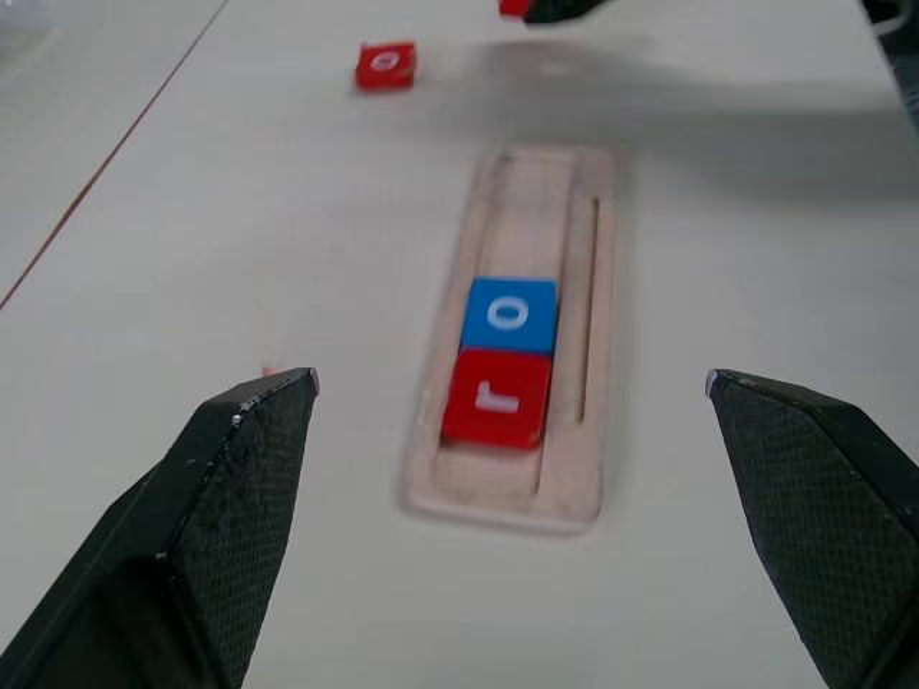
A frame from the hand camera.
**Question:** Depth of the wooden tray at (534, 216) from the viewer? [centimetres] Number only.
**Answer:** 22.7

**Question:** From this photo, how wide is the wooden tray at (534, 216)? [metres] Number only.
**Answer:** 0.059

